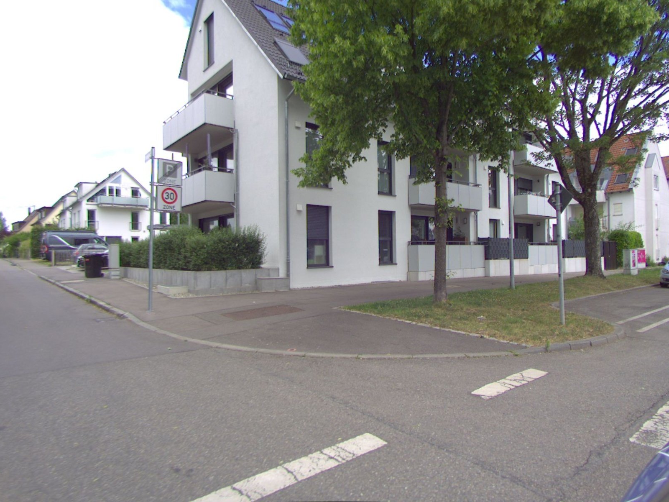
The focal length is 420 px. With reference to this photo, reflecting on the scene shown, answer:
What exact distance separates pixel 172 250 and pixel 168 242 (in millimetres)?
367

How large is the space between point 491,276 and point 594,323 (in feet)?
38.3

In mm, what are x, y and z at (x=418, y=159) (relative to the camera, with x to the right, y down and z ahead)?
(2551, -2694, 12599)

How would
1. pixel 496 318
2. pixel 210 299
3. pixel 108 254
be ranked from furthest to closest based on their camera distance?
pixel 108 254 > pixel 210 299 > pixel 496 318

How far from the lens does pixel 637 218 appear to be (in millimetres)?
35434

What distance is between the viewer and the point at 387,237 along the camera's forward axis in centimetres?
1752

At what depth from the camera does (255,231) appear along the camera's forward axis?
44.8 ft

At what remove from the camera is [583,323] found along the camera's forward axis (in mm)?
7513

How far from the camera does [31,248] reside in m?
39.6

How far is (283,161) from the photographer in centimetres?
1399

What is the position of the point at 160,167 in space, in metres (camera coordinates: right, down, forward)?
(-4.11, -1.90, 9.85)

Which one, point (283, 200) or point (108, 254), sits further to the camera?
point (108, 254)

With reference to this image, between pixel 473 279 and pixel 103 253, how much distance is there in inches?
652

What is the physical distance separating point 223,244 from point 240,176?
4243 millimetres

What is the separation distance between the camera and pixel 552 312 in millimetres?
9035

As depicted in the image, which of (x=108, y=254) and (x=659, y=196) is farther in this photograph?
(x=659, y=196)

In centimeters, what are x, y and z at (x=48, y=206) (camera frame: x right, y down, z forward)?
(-5001, -745, 7288)

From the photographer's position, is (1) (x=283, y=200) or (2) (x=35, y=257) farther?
(2) (x=35, y=257)

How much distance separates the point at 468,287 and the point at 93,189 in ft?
147

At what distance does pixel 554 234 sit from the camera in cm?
2712

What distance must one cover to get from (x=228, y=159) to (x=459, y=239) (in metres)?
12.1

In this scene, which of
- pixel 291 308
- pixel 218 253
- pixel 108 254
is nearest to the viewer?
pixel 291 308

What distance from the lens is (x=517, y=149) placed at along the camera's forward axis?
77.2ft
